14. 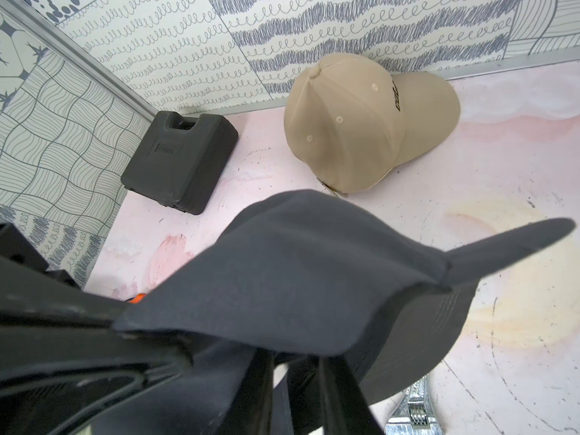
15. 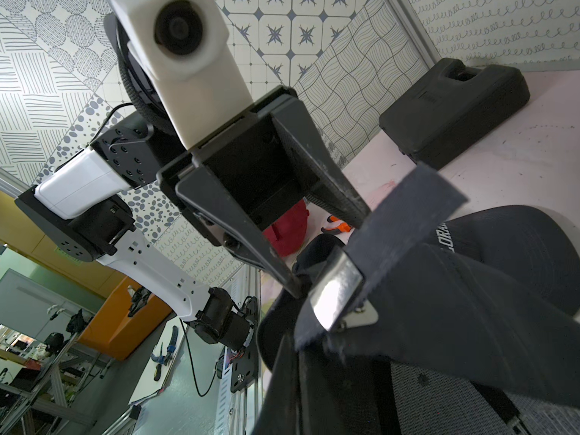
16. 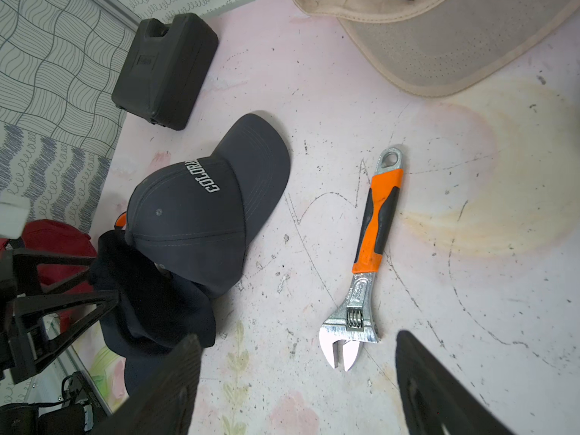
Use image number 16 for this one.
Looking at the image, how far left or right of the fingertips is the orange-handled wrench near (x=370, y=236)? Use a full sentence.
The sideways correction needed to align the end effector with the orange-handled wrench near (x=370, y=236) is 7.0 cm right.
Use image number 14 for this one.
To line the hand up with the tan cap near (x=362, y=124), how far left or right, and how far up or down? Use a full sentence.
For a straight-on approach to the tan cap near (x=362, y=124), shift the end effector 8.3 cm right and 2.7 cm up.
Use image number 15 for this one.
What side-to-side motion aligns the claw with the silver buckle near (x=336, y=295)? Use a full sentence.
The off-center distance of the silver buckle near (x=336, y=295) from the gripper centerline is 1.3 cm right.
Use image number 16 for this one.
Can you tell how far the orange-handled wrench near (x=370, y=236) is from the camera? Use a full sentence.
The orange-handled wrench near (x=370, y=236) appears at a camera distance of 24.1 cm.
